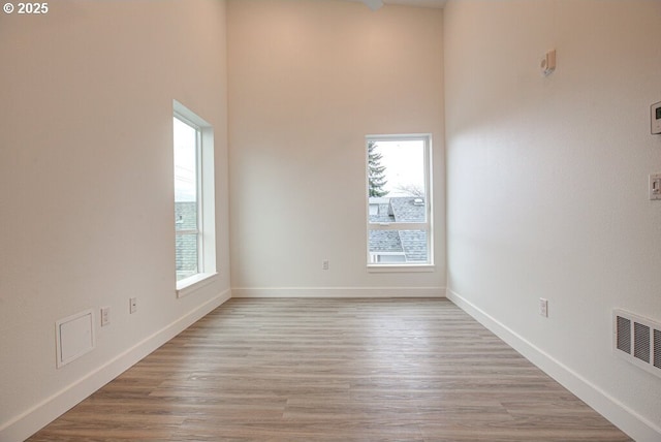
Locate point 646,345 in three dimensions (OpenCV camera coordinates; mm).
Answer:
(1373, 542, 1394)

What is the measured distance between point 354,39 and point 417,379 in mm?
3992

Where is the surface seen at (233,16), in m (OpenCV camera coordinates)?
(-1.25, -2.66, 4.16)

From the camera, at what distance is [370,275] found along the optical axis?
420 centimetres

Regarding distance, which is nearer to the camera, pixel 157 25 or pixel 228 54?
pixel 157 25

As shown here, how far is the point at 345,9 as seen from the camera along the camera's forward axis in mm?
4160

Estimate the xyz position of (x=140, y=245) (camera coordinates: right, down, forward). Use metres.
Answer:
(-1.41, 0.18, 2.38)

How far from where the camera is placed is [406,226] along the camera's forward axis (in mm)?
4289

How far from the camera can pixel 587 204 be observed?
173 cm

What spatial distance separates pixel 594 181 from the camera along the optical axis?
1684 mm

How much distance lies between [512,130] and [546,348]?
1574 mm

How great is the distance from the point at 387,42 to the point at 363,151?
4.71ft

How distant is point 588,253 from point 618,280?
0.22 metres

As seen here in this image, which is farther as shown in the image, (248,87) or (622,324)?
(248,87)

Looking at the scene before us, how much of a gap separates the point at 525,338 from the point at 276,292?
2.84 meters

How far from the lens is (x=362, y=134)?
4180mm

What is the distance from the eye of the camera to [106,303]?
2.03 m

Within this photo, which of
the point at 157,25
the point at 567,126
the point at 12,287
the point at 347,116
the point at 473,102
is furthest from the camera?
the point at 347,116

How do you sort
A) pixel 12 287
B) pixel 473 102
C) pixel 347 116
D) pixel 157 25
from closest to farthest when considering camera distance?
1. pixel 12 287
2. pixel 157 25
3. pixel 473 102
4. pixel 347 116

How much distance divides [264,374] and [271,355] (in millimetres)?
293

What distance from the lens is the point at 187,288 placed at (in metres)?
3.06

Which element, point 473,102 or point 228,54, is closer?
point 473,102

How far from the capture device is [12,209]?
145 cm
